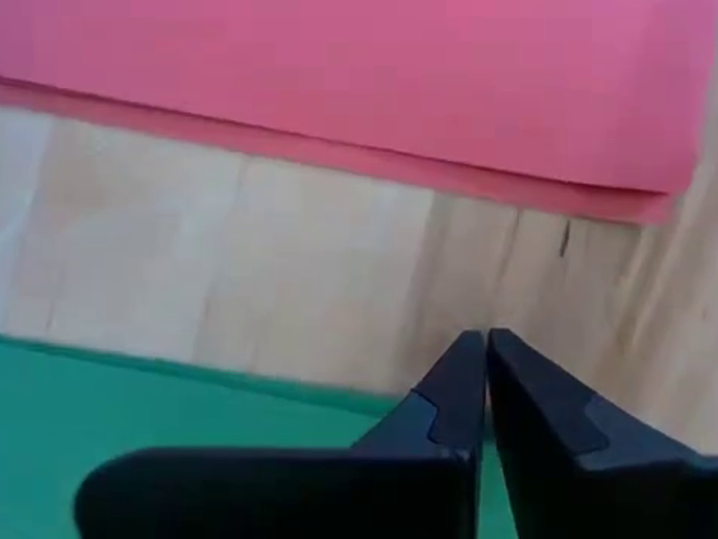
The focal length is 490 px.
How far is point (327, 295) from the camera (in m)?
0.126
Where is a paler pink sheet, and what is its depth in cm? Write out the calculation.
Pixel: (510, 97)
Endpoints: (34, 107), (703, 107)
Size in pixels = 703 - 34 = 669 px
True size ≈ 16.4 cm
Depth = focal length · true size / size in pixels = 490 · 16.4 / 669 = 12.0 cm
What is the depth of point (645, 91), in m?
0.120
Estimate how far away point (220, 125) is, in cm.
11.9
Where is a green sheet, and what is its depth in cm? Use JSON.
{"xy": [46, 407], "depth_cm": 12.3}
